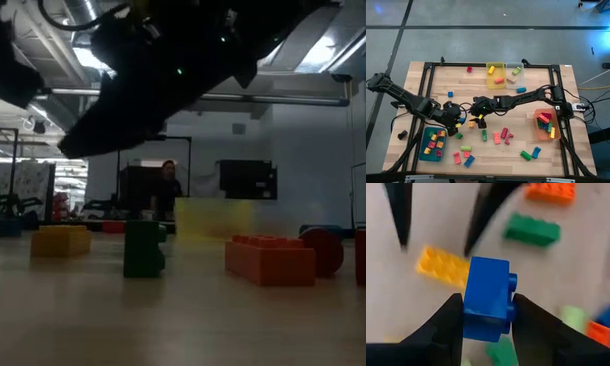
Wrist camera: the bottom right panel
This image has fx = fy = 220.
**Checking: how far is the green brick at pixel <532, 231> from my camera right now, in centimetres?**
26.4

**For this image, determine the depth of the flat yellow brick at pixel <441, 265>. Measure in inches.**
9.4

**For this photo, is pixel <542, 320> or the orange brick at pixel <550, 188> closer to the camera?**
pixel <542, 320>

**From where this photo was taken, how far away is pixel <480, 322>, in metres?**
0.098

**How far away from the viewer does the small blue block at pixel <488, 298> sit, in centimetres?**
9.9

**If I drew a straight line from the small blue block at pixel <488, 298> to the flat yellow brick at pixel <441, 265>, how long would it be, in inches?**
5.9

